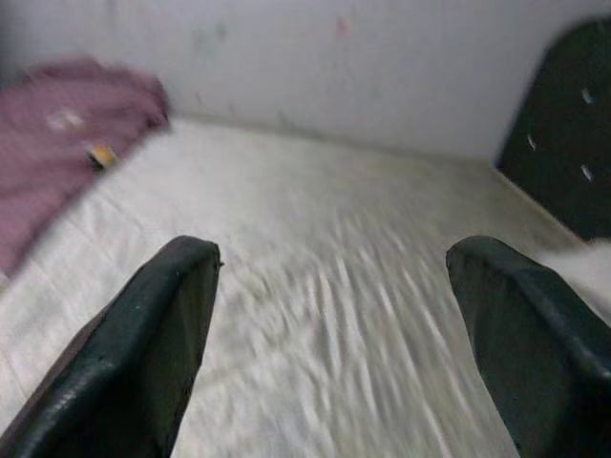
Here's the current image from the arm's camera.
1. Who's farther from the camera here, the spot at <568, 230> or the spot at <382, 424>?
The spot at <568, 230>
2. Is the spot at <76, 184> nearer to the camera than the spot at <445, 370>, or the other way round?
The spot at <445, 370>
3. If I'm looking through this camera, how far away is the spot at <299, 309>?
Roughly 65.1 centimeters
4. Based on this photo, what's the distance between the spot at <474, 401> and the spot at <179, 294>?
Roughly 59.5 centimeters
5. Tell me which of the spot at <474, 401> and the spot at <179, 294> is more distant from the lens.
The spot at <474, 401>
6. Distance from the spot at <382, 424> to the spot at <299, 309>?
Roughly 22.0 centimeters
